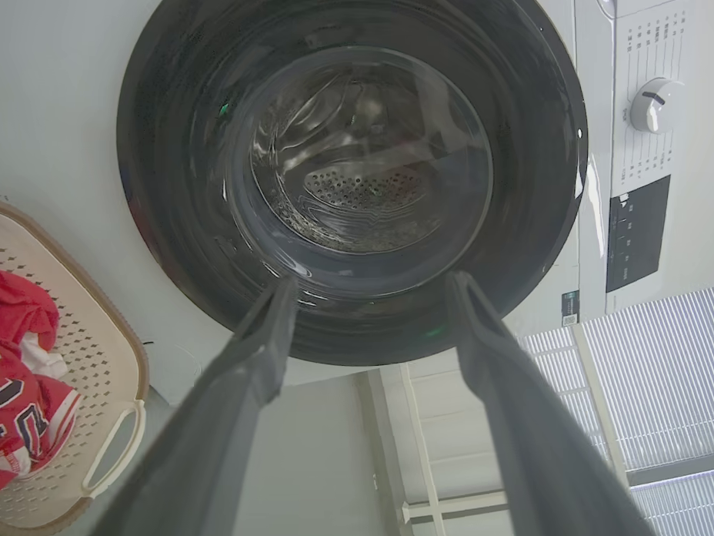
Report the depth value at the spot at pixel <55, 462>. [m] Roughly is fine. 0.44 m.
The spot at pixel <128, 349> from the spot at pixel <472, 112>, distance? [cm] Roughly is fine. 52 cm.
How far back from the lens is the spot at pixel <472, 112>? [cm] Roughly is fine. 39 cm.
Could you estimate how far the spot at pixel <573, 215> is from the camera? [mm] 397 mm.
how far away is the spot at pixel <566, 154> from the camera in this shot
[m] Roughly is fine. 0.36 m.
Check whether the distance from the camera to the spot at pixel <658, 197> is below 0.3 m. No.
